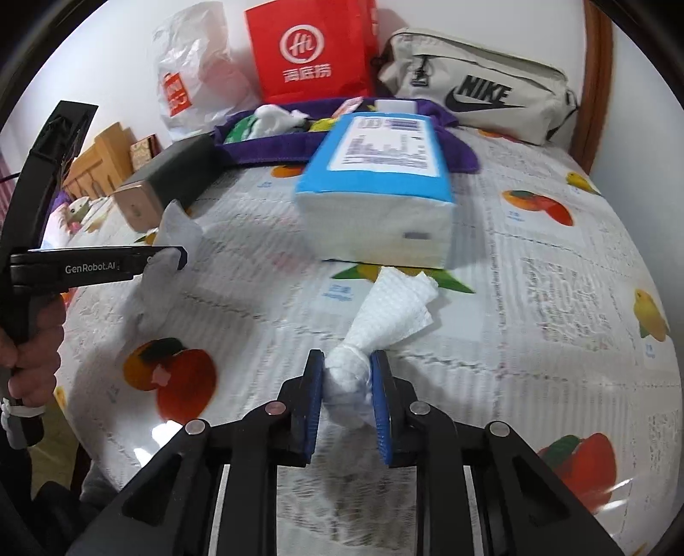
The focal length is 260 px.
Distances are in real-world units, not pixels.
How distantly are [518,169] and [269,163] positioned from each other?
12.30 inches

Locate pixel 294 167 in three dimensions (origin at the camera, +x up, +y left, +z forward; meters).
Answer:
(0.137, 0.059, 0.267)

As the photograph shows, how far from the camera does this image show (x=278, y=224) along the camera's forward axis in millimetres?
207

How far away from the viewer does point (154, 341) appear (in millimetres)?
145

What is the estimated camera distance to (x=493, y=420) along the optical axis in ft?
0.339

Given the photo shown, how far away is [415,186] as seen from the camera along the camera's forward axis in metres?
0.127

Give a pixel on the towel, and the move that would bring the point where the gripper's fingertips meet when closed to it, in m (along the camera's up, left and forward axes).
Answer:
(393, 308), offset (0.028, -0.022, 0.000)

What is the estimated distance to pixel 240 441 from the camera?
0.057m

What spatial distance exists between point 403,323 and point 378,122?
0.172 m

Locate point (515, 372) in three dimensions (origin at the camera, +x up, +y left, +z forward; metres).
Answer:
(-0.044, -0.090, 0.116)

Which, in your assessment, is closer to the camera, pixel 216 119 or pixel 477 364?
pixel 477 364

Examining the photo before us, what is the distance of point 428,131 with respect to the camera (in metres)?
0.177

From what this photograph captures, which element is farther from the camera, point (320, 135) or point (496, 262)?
point (320, 135)

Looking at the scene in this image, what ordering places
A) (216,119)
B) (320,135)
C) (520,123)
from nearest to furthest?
(320,135) < (520,123) < (216,119)

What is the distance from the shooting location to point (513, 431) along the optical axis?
0.058 m

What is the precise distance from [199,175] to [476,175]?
312mm

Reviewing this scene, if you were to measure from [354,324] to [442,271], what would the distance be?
0.241 ft

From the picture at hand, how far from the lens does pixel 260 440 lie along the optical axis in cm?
5.9

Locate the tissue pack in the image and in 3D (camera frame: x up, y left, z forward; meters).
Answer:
[376, 192], at (0.050, -0.015, 0.127)
